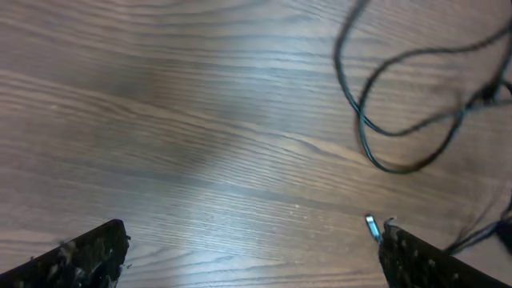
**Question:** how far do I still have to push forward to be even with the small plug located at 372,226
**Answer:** 18.3 cm.

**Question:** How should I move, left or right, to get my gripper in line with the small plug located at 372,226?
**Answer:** Right, as far as I can tell.

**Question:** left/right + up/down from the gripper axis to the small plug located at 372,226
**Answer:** Shift 15.0 cm to the right and 17.1 cm down.

